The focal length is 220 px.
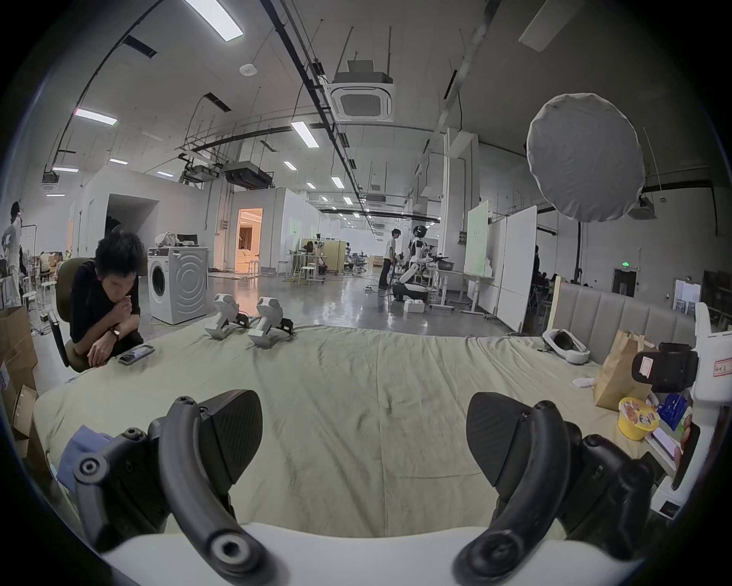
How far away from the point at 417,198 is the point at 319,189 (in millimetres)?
3603

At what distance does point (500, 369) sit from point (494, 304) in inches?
128.41

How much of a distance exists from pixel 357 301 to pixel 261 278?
10.978 feet

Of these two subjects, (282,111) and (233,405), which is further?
(282,111)

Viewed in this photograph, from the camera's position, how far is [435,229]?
693.8cm

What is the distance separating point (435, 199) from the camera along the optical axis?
6.74m

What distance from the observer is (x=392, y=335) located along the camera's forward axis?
1.00 meters

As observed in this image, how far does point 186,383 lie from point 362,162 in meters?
7.94

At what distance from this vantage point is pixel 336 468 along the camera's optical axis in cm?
29.3

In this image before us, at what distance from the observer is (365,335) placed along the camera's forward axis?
97.2cm

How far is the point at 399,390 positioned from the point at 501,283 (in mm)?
3489

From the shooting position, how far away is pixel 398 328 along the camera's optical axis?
9.110ft

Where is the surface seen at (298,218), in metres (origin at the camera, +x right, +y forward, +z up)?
(-2.370, 7.138, 2.684)

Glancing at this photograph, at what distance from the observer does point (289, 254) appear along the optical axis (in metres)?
6.88

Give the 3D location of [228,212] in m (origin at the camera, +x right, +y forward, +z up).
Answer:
(-4.767, 6.223, 2.851)

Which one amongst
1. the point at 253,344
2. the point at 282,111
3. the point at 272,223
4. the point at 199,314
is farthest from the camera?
the point at 272,223

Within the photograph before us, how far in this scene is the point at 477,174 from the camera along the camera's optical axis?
5.34m

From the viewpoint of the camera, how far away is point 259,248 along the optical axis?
6.63 metres

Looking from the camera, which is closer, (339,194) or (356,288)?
(356,288)

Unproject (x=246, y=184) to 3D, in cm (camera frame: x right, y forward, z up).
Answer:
(-388.0, 581.0, 358.6)

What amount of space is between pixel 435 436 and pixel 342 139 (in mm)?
7733

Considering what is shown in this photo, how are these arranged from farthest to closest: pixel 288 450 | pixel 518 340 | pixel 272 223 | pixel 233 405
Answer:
pixel 272 223
pixel 518 340
pixel 288 450
pixel 233 405

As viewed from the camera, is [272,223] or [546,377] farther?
[272,223]
